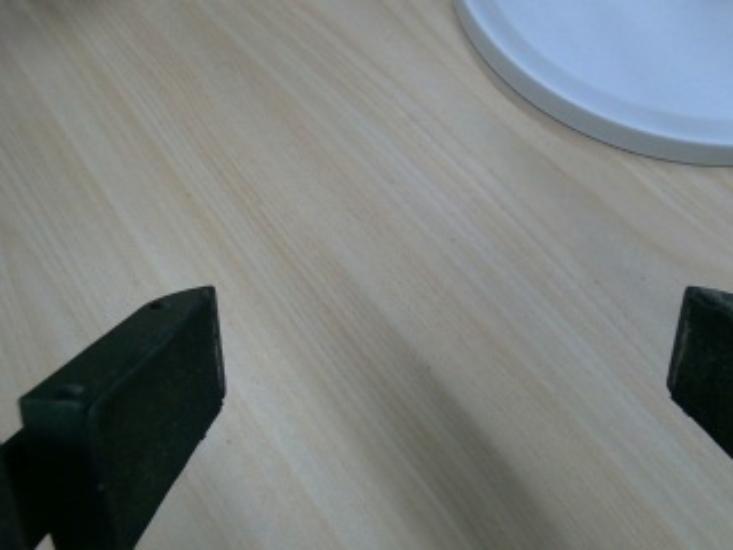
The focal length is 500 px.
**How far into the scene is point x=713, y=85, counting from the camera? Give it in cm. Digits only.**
17.5

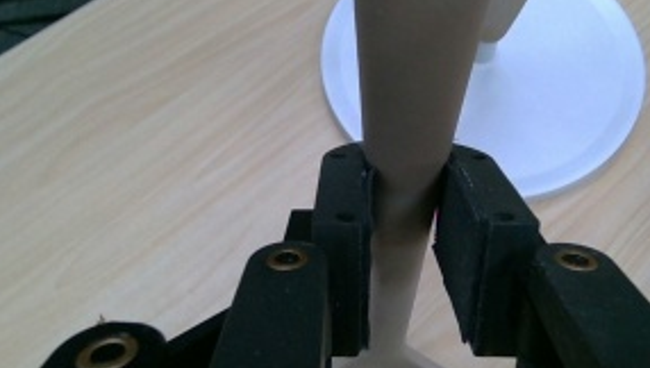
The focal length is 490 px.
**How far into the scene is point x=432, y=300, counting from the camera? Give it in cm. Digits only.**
26.5

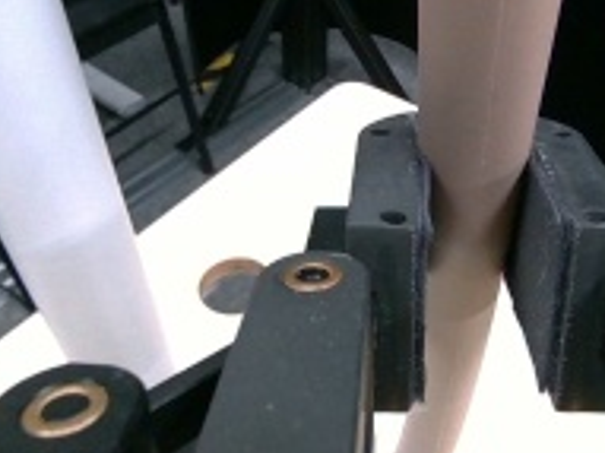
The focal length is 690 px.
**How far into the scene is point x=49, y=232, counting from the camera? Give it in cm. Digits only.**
11.2

